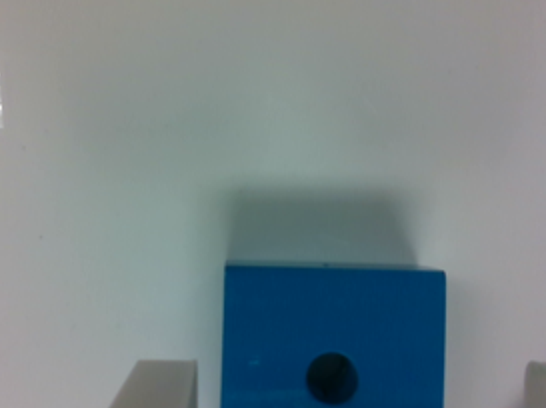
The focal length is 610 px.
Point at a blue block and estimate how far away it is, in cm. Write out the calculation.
Location: (381, 319)
Opposite edges: (222, 360), (442, 364)
Span in pixels = √((442 - 222)² + (364 - 360)²) = 220 px
Physical span ≈ 6.9 cm
Distance = focal length × physical span / span in pixels = 610 × 6.9 / 220 = 19.1 cm
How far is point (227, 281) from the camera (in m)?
0.193
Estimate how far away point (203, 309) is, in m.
0.222
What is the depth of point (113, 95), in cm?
22.1
